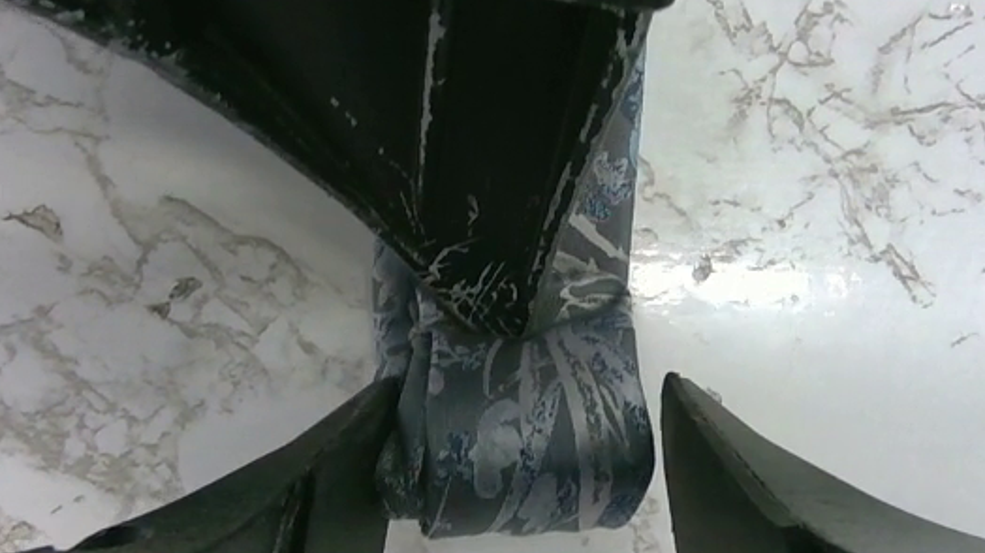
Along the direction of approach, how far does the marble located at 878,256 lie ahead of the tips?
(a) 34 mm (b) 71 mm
a
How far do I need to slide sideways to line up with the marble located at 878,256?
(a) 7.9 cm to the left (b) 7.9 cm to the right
b
